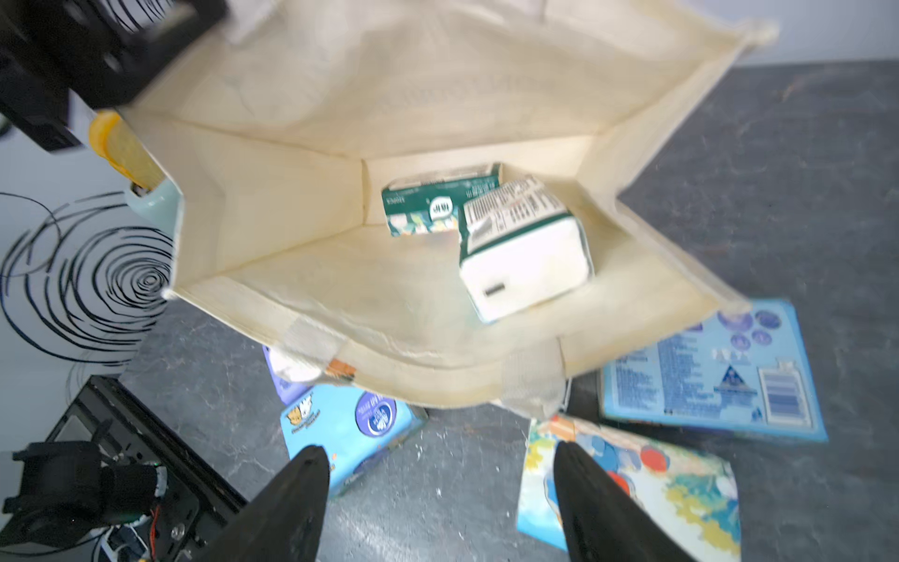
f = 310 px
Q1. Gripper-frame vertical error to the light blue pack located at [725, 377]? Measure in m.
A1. 0.080 m down.

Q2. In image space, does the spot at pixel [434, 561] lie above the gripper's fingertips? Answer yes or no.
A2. No.

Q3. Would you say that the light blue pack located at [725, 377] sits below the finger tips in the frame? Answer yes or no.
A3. No.

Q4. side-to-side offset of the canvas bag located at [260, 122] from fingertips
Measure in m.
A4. 0.152 m left.

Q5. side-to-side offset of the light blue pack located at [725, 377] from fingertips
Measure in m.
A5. 0.215 m right.

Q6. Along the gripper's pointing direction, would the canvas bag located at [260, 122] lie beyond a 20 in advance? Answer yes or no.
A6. No.

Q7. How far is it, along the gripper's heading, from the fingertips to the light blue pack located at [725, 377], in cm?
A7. Approx. 12.1 cm.

